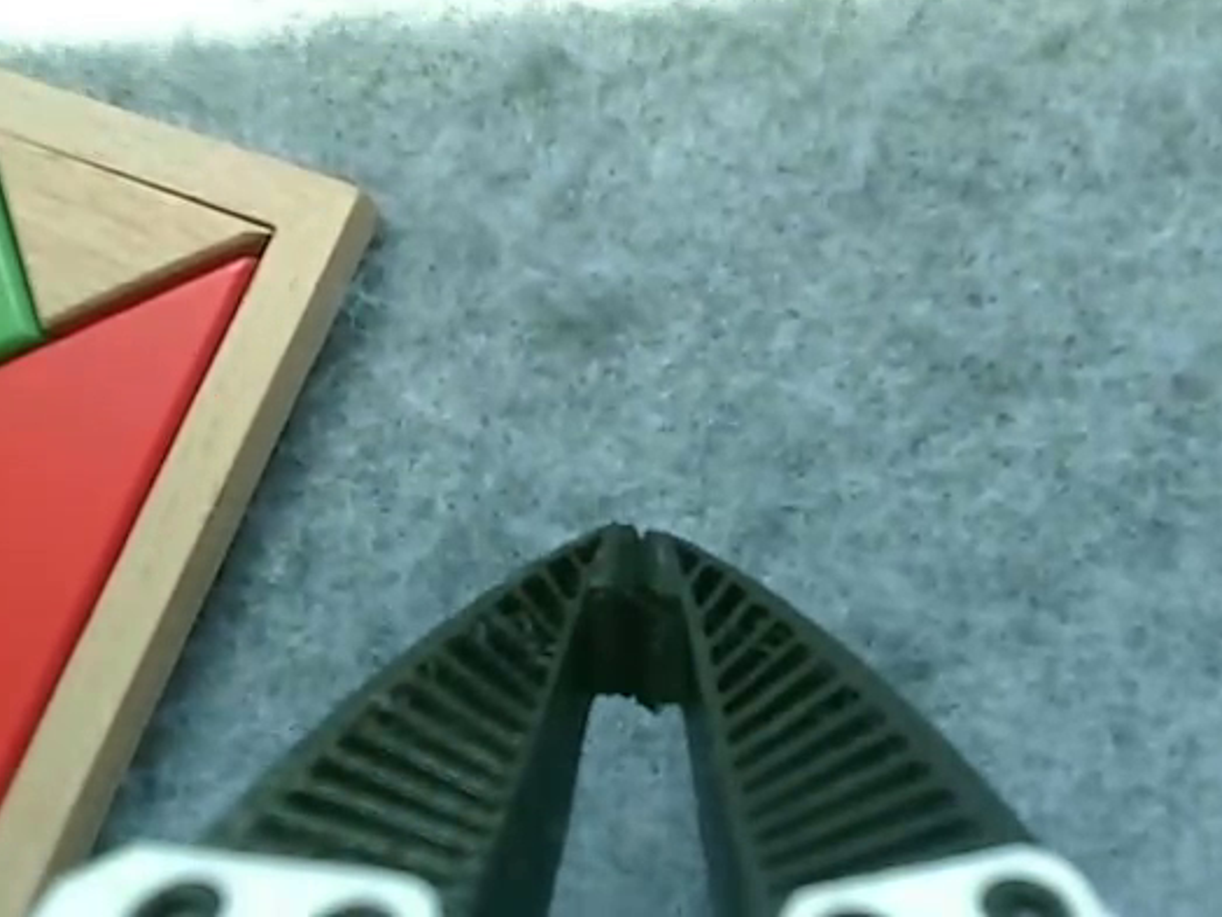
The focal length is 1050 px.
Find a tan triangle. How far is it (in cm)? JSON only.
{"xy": [103, 239], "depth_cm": 15.2}
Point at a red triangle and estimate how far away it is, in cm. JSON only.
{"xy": [52, 444], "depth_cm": 14.4}
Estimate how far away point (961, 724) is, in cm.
13.9
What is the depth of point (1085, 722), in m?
0.138
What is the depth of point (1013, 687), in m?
0.140
